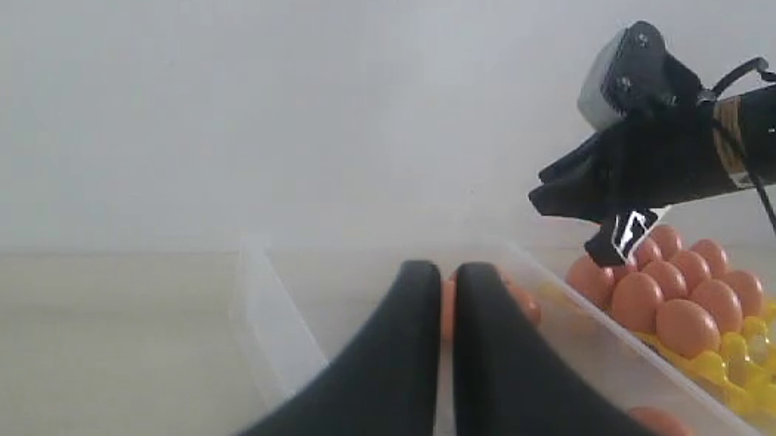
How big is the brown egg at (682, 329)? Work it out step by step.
Physical size ≈ 4.8 cm
Edges: (657, 329), (717, 329)
Size in the image = 717 − 657 = 60 px
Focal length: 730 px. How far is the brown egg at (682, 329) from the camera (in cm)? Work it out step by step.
Depth = focal length × physical size ÷ size in the image = 730 × 4.8 ÷ 60 = 58.4 cm
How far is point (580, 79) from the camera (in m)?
0.720
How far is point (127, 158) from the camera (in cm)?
61.2
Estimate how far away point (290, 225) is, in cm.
67.8
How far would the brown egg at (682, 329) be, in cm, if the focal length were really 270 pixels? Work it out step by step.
Depth = focal length × physical size ÷ size in the image = 270 × 4.8 ÷ 60 = 21.6 cm
